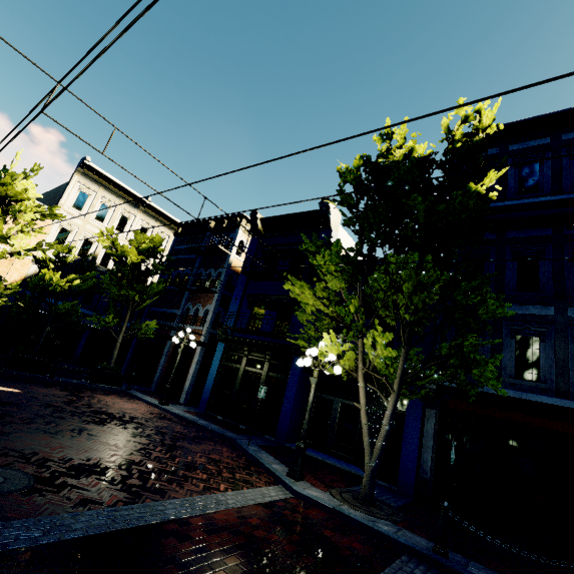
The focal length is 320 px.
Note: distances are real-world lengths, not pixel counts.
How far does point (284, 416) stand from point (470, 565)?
8.23 meters

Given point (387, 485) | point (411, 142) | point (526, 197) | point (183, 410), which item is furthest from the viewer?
point (183, 410)

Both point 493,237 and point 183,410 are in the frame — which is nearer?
point 493,237

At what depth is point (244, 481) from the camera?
781 centimetres

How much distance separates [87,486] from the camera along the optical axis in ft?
17.6

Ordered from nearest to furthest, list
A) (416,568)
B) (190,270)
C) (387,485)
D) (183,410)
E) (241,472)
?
(416,568) → (241,472) → (387,485) → (183,410) → (190,270)

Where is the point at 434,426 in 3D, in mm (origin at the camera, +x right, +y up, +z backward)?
(4810, -4546, -10746)

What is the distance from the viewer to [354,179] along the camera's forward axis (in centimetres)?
859

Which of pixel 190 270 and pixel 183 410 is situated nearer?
pixel 183 410

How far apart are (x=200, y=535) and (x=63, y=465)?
3069mm

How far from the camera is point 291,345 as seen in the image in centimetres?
1475

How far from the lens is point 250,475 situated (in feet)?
27.6

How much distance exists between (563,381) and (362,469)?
6921mm

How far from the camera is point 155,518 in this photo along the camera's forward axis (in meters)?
4.93

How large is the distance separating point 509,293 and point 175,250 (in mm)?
21152

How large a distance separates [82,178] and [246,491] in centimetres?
2403

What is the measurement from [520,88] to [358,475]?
38.9ft

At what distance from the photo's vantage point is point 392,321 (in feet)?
30.6

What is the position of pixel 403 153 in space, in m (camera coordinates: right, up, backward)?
(3.81, 4.40, -10.50)

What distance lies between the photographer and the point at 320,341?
1060 centimetres

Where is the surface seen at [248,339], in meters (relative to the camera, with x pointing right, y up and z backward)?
(-1.94, -2.60, -16.18)

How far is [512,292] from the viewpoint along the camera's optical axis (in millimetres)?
11282

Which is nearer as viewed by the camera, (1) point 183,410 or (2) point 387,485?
(2) point 387,485
